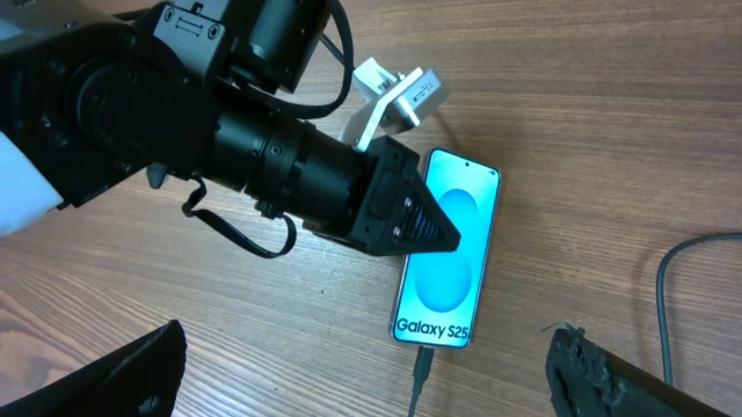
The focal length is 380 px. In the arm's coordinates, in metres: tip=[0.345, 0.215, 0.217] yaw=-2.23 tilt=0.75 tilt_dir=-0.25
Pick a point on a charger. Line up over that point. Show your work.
Charger: pixel (423, 370)
Spot straight below the gripper: (465, 316)
Offset right in the image ≈ -0.034 m
Offset up in the image ≈ -0.041 m
Image right, in the arm's axes = (cos(yaw), sin(yaw)) = (cos(-2.23), sin(-2.23)) = (-0.612, -0.790)
Image up, in the arm's axes = (-sin(yaw), cos(yaw)) = (0.790, -0.612)
Move = offset right × image right + offset up × image up = -0.034 × (-0.612, -0.790) + (-0.041) × (0.790, -0.612) = (-0.012, 0.052) m
Goal = tip + move = (0.345, 0.215) + (-0.012, 0.052) = (0.333, 0.267) m
Distance to move = √((-0.012)² + 0.052²) = 0.053 m
Lined up before the move (within 0.02 m)? 0.053 ≥ 0.02, so no
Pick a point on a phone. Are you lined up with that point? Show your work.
Phone: pixel (462, 278)
Spot straight below the gripper: (465, 316)
Offset right in the image ≈ -0.001 m
Offset up in the image ≈ 0.029 m
Image right, in the arm's axes = (cos(yaw), sin(yaw)) = (cos(-2.23), sin(-2.23)) = (-0.612, -0.790)
Image up, in the arm's axes = (-sin(yaw), cos(yaw)) = (0.790, -0.612)
Move = offset right × image right + offset up × image up = -0.001 × (-0.612, -0.790) + 0.029 × (0.790, -0.612) = (0.024, -0.017) m
Goal = tip + move = (0.345, 0.215) + (0.024, -0.017) = (0.369, 0.198) m
Distance to move = √(0.024² + (-0.017)²) = 0.029 m
Lined up (within 0.02 m)? 0.029 ≥ 0.02, so no
